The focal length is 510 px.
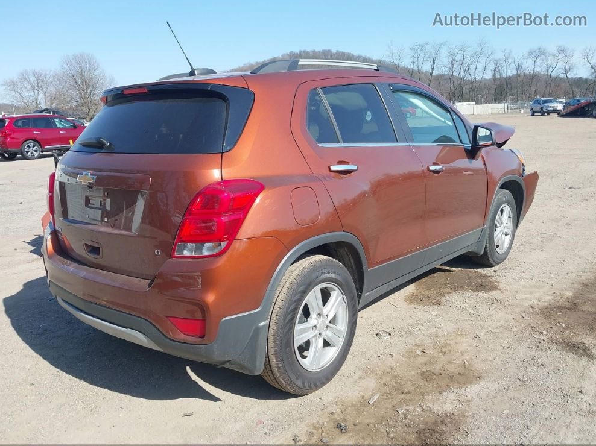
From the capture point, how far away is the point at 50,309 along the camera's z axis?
4530 millimetres

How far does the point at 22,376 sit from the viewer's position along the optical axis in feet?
11.3

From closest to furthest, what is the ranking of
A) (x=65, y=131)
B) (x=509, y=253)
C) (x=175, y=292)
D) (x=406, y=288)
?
(x=175, y=292) < (x=406, y=288) < (x=509, y=253) < (x=65, y=131)

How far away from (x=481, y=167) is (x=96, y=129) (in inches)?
130

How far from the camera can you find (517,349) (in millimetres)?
3627

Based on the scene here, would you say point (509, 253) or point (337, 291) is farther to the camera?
point (509, 253)

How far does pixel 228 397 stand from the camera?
316 centimetres

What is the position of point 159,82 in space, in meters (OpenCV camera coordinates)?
(-0.83, -0.85, 3.05)

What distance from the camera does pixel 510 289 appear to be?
4.80m

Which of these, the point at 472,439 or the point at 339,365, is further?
the point at 339,365

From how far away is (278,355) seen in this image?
286 centimetres

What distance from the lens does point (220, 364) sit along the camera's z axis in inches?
108

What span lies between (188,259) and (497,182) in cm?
351

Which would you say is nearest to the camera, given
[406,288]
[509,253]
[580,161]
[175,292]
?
[175,292]

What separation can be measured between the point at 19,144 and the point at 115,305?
20857 millimetres

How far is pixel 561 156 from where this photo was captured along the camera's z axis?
14812 millimetres

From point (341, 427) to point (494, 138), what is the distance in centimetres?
304

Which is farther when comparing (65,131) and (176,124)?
(65,131)

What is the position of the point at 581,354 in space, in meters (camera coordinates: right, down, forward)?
(1.97, 0.91, 3.54)

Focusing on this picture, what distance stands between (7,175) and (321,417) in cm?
1548

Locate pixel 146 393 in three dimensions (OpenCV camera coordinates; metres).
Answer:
(-0.95, 1.07, 3.21)

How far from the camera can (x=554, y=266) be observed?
17.7ft

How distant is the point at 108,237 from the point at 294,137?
1221 mm
